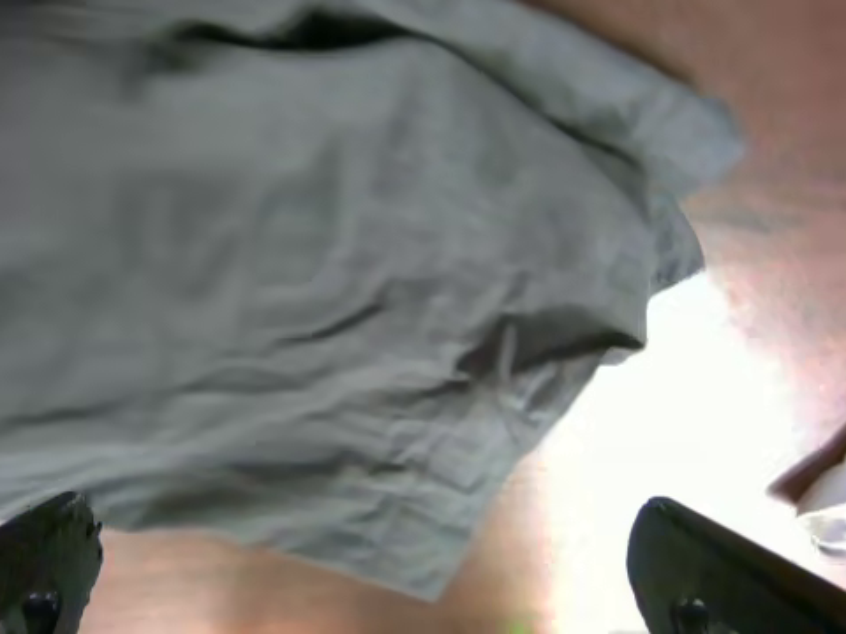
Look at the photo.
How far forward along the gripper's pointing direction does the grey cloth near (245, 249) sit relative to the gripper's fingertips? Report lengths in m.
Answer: Around 0.201 metres forward.
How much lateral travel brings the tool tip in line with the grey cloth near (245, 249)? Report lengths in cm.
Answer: Maybe 6.0 centimetres left.
